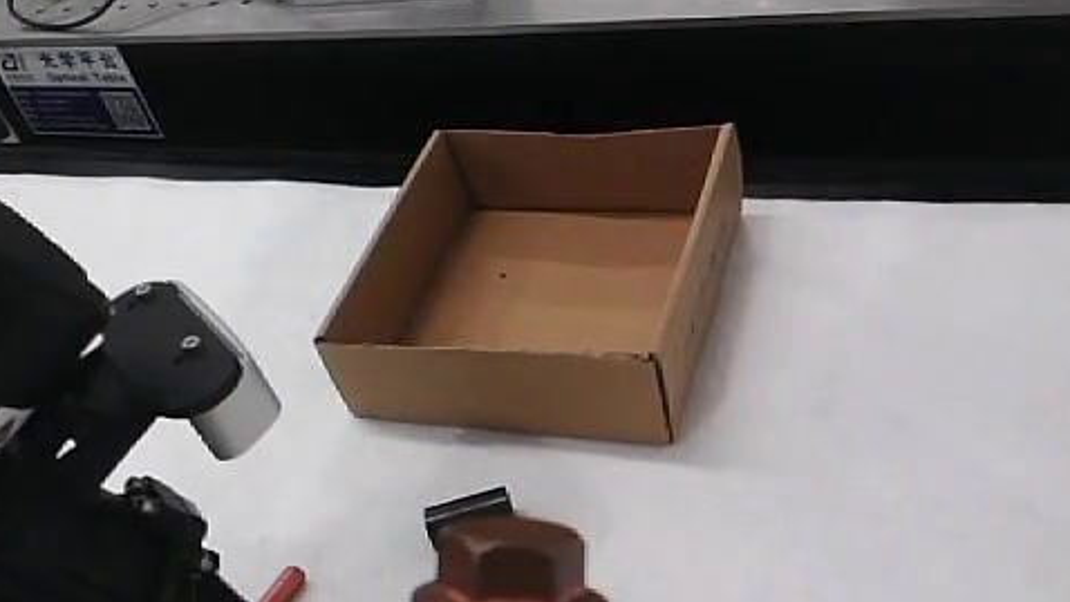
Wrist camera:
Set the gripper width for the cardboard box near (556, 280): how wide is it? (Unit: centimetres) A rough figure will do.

I'd put it at 15 cm.

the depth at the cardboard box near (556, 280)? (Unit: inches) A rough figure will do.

The cardboard box near (556, 280) sits about 20 in away.

